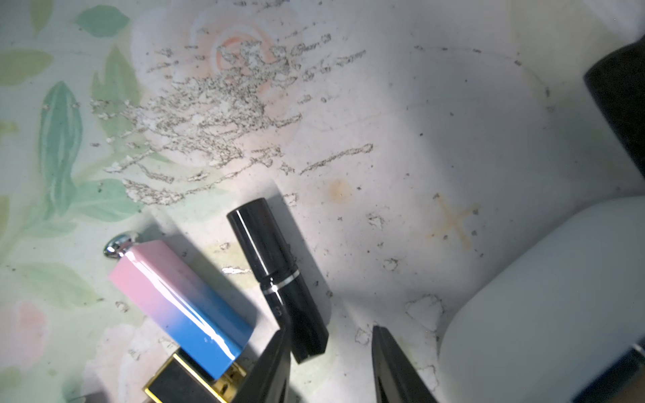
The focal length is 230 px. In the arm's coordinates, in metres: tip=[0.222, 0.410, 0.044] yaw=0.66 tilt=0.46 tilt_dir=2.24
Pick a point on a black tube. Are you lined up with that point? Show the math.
Black tube: at (252, 220)
Where the gripper would land: (326, 306)
Gap right in the picture ≈ -0.035 m
Gap up in the picture ≈ 0.045 m
Picture right, in the arm's axes = (cos(yaw), sin(yaw)) = (cos(0.66), sin(0.66)) = (0.790, 0.613)
Picture up, in the arm's axes = (-sin(yaw), cos(yaw)) = (-0.613, 0.790)
Move = gap right · picture right + gap up · picture up = -0.035 · (0.790, 0.613) + 0.045 · (-0.613, 0.790) = (-0.055, 0.014) m
Target = tip + move = (0.222, 0.410) + (-0.055, 0.014) = (0.167, 0.424) m
Distance to move = √((-0.055)² + 0.014²) = 0.057 m
Lined up (within 0.02 m)? 0.057 ≥ 0.02, so no
